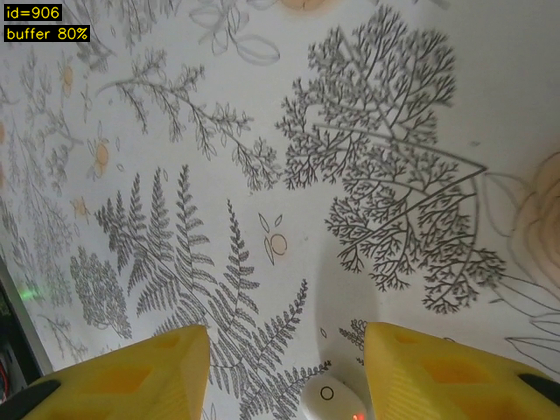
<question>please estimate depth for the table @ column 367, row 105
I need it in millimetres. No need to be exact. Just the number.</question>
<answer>98</answer>
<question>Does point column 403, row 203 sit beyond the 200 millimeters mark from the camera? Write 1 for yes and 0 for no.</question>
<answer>0</answer>
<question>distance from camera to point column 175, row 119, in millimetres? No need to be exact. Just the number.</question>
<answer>148</answer>
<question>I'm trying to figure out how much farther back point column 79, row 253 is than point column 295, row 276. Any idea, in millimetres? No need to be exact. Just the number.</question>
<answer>100</answer>
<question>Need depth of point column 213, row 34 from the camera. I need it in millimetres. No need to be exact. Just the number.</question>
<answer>129</answer>
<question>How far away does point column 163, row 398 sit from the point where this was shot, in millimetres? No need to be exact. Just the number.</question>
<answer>61</answer>
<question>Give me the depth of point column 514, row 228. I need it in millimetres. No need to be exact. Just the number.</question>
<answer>80</answer>
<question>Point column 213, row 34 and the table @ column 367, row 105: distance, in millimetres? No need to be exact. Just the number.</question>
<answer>70</answer>
